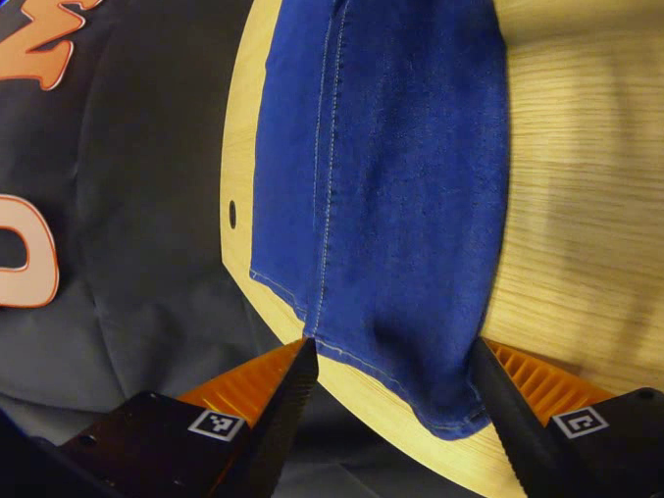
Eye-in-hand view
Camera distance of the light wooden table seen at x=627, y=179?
71 millimetres
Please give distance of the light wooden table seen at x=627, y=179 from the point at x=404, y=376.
171 millimetres
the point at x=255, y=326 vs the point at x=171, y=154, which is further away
the point at x=255, y=326
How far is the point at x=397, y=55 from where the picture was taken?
144 millimetres
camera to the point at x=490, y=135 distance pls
117 millimetres
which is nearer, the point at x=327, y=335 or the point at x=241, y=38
the point at x=327, y=335
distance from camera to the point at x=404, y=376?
180 millimetres
